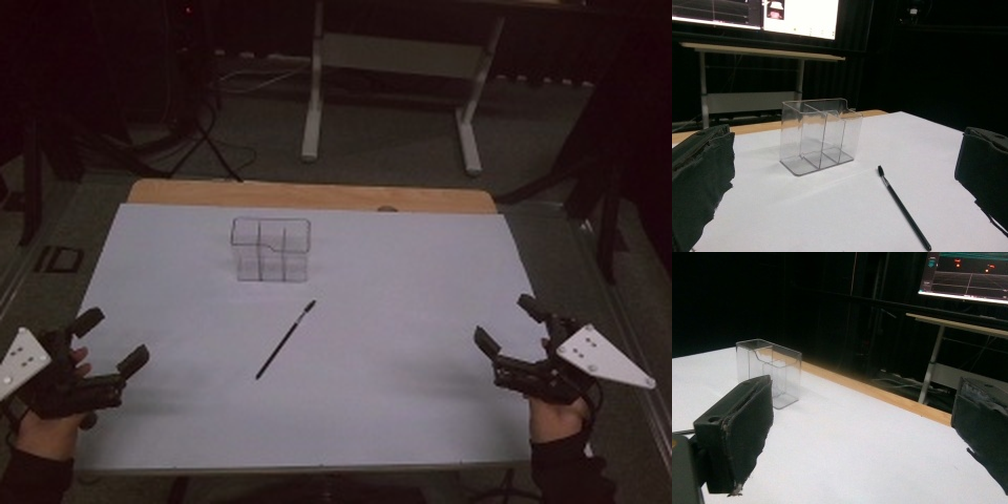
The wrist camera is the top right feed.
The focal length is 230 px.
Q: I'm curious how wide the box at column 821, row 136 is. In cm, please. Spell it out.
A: thirteen centimetres
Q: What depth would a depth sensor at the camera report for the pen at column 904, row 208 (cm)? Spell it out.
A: thirty centimetres
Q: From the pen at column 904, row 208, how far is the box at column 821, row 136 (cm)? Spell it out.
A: fifteen centimetres
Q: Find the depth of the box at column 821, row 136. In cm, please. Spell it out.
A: thirty-four centimetres
